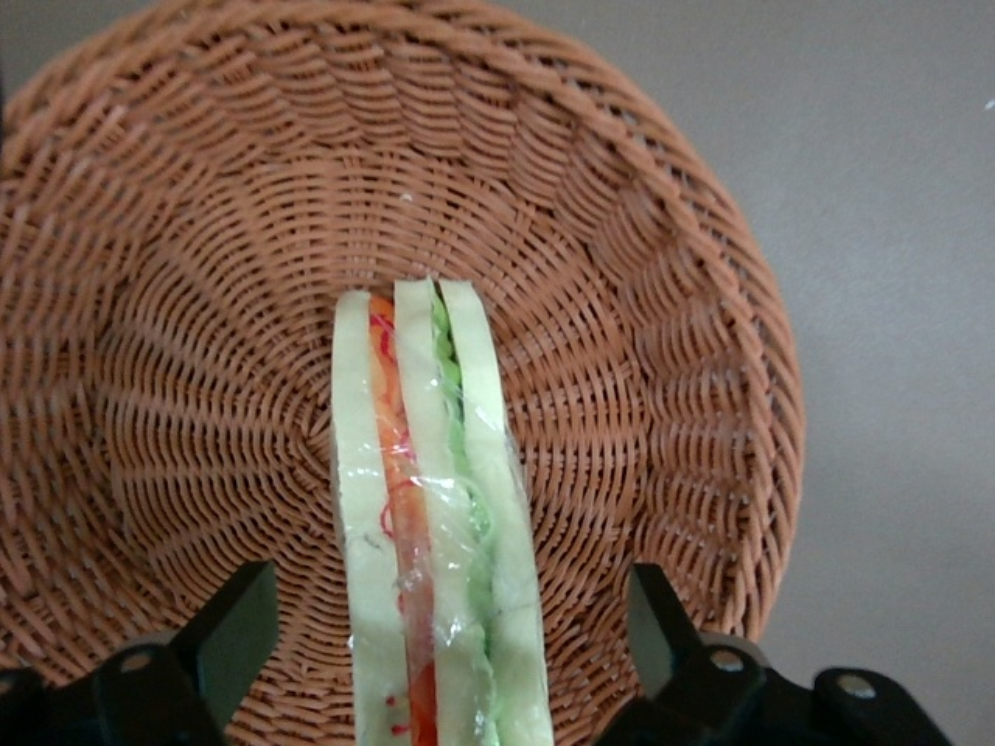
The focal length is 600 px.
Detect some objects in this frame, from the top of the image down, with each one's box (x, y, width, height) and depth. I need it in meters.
brown wicker basket: [0, 0, 804, 744]; 0.217 m
wrapped sandwich: [331, 280, 222, 466]; 0.151 m

